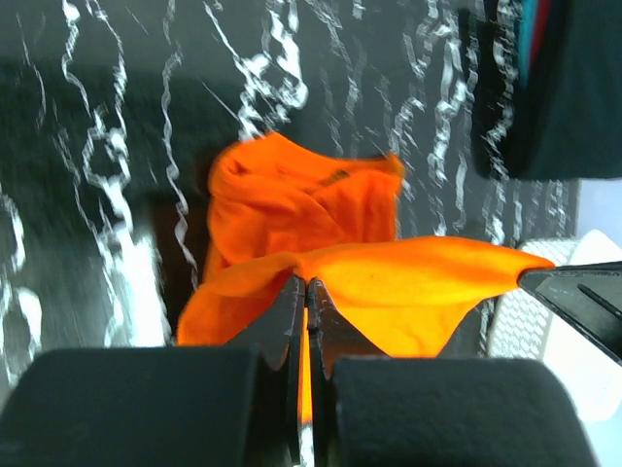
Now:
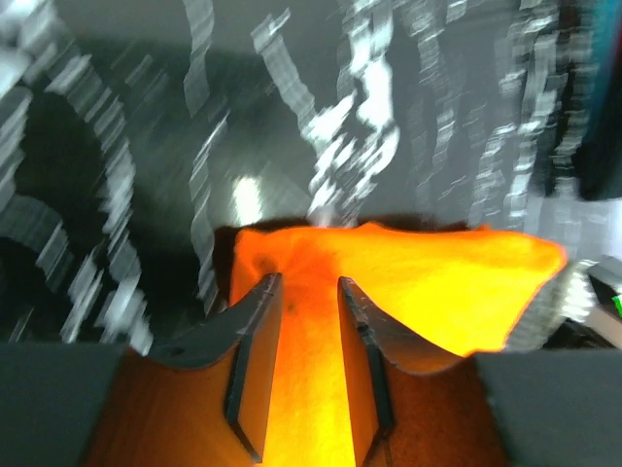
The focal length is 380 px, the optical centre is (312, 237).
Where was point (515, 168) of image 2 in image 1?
[437, 136]
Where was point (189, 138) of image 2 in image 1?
[163, 56]
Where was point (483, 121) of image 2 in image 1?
[394, 91]
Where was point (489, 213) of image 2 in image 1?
[407, 165]
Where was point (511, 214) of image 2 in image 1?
[438, 173]
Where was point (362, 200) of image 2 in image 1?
[282, 124]
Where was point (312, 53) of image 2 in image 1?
[243, 23]
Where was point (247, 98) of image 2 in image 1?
[199, 41]
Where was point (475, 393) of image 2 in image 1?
on the gripper
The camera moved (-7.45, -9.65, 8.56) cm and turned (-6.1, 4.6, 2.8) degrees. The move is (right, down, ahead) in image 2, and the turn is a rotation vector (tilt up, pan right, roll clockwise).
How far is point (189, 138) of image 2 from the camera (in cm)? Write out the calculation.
In image 1: (163, 56)
Lens distortion: small
Corrected for the turn = (163, 56) rotated by (6.1, -4.6, -2.8) degrees = (105, 4)
Disparity in y = 4 - 138 = -134 px
Pixels from centre = 4 - 237 = -233 px
Depth = (focal length × move down - pixels from centre × move ahead) / disparity = (380 × (-9.65) - (-233) × 8.56) / (-134) = (-3667 - (-1994.48)) / (-134) = -1672.52 / (-134) = 12.5 cm
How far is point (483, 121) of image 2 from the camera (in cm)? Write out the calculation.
In image 1: (394, 91)
Lens distortion: small
Corrected for the turn = (394, 91) rotated by (6.1, -4.6, -2.8) degrees = (357, 41)
Disparity in x = 357 - 483 = -126 px
Pixels from centre = 357 - 312 = 45 px
Depth = (focal length × move right - pixels from centre × move ahead) / disparity = (380 × (-7.45) - 45 × 8.56) / (-126) = (-2831 - 385.2) / (-126) = -3216.2 / (-126) = 25.5 cm
